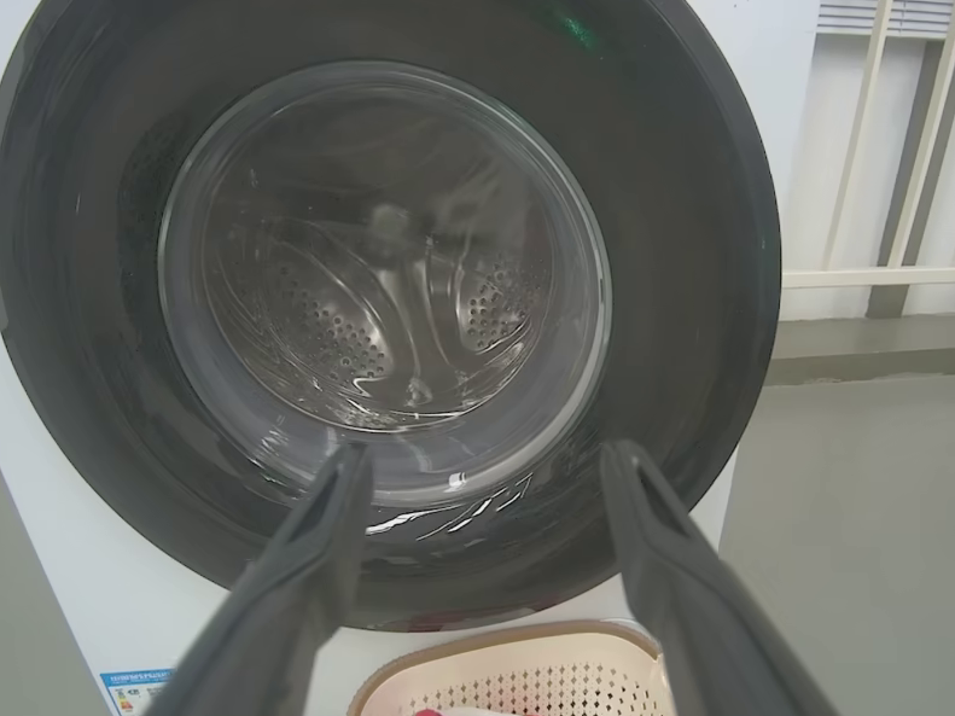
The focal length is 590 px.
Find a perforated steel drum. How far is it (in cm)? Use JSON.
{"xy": [365, 303], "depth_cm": 46.5}
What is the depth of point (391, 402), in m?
0.498
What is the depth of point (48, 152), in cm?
32.4
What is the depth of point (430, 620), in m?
0.472
